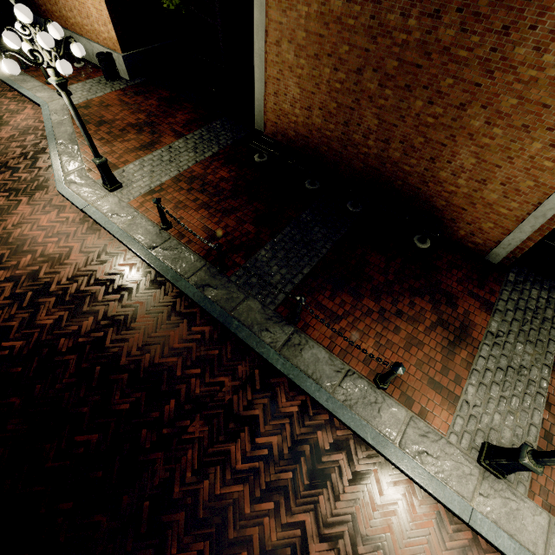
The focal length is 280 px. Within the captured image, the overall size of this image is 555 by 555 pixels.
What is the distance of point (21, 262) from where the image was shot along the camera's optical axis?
20.8 ft

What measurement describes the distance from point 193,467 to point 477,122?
26.5ft

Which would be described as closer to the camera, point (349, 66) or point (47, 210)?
point (349, 66)

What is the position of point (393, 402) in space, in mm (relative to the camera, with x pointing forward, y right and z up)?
(4930, 2057, -2226)

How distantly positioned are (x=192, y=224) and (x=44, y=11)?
14314 mm

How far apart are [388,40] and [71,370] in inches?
346

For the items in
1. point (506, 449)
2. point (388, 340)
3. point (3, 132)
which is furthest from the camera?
point (3, 132)

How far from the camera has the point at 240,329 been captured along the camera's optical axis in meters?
5.55

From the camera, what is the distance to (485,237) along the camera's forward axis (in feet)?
22.2

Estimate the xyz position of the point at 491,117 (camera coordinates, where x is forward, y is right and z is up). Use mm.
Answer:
(5297, 4080, 3054)

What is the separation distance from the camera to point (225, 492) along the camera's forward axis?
165 inches

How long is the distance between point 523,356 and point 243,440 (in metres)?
5.68

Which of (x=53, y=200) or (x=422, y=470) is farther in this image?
(x=53, y=200)

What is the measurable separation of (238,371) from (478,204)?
6.50m

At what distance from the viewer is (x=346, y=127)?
7.19 meters

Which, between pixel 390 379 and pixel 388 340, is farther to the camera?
pixel 388 340

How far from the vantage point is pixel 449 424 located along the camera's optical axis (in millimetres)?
4805

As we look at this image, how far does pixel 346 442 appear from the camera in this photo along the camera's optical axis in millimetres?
4668

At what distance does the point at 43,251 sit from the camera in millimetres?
6543

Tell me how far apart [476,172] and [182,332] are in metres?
7.11

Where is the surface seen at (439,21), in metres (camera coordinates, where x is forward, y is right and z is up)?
(4.92, 2.87, 4.54)

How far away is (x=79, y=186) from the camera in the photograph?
7672 millimetres

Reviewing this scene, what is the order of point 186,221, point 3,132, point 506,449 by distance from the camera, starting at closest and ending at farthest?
point 506,449, point 186,221, point 3,132
